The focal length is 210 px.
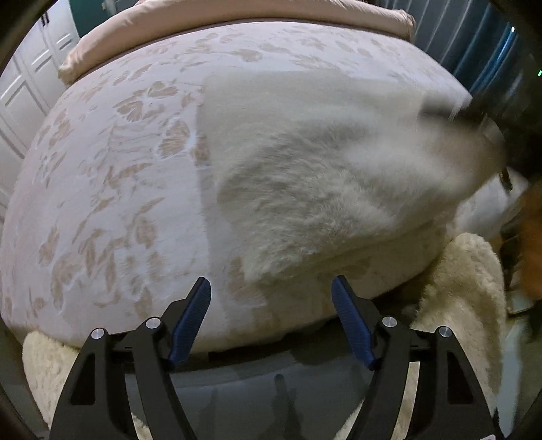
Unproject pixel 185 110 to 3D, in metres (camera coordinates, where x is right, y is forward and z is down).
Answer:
(-0.129, 0.257, -0.176)

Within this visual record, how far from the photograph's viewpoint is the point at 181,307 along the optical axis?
82 mm

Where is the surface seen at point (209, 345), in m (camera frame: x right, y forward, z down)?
(-0.059, 0.166, 0.108)

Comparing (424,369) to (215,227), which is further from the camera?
(215,227)

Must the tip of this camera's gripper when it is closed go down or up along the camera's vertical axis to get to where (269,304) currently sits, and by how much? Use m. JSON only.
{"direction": "down", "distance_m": 0.033}

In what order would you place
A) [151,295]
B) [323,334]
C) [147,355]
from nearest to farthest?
[147,355] < [151,295] < [323,334]

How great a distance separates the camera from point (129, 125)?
0.814ft

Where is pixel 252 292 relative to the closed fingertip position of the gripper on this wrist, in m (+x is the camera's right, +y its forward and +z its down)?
(-0.018, 0.047, 0.022)

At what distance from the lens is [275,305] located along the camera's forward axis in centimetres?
17.9

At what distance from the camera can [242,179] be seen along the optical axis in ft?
0.477

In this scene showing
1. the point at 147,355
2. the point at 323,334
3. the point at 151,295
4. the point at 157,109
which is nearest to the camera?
the point at 147,355

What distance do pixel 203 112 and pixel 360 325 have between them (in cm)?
30.4

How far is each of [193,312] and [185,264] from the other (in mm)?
103

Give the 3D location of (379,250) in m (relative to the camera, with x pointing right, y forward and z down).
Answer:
(0.109, 0.195, 0.023)

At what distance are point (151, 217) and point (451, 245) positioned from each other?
361 mm

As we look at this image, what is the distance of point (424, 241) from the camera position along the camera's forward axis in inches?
7.99

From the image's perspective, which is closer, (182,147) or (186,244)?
(186,244)

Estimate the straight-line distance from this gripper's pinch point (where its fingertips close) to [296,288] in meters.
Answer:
0.059

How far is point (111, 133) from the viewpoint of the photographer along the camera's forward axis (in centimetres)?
24.3

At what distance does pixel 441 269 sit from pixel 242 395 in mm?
271

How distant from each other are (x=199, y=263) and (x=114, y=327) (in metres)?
0.123

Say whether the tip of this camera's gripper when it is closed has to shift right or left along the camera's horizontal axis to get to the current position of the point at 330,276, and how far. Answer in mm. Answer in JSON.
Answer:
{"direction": "right", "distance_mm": 54}

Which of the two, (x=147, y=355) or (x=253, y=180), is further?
(x=253, y=180)

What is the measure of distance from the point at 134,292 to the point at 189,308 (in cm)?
13.1

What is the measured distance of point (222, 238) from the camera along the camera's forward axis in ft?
0.618

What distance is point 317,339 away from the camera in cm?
20.3

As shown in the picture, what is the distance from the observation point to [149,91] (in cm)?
28.5
